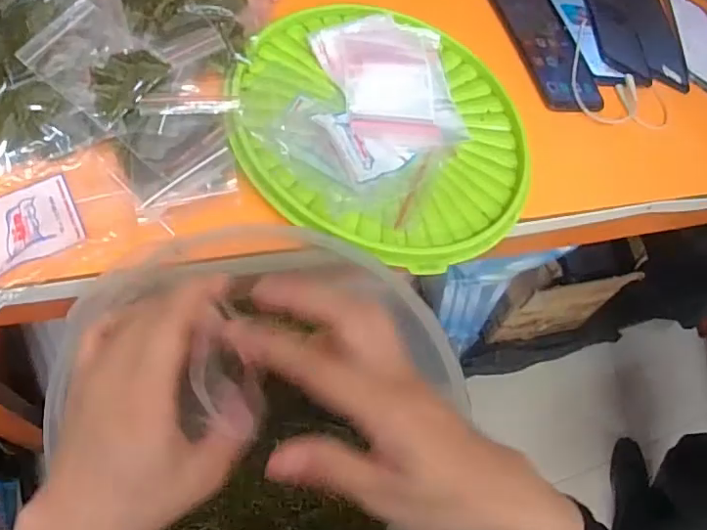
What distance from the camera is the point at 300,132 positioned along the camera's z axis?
1.439 ft

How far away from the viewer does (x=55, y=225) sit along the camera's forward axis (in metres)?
0.362

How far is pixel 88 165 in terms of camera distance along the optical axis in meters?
0.389

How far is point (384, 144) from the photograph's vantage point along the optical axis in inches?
17.83

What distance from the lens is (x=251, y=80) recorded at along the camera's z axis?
448mm

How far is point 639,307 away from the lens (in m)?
1.254

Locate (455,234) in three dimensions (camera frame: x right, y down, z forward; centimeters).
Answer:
(7.6, -2.2, 43.9)

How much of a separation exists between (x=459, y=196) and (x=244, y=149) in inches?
6.53

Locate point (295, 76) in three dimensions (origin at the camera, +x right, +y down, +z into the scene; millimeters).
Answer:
(-40, -149, 468)

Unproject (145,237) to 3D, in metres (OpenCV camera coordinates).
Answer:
(-0.134, -0.018, 0.373)

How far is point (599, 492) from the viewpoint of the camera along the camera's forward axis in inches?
51.37

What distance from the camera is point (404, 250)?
0.417m

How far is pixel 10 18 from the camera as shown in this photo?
0.393 metres
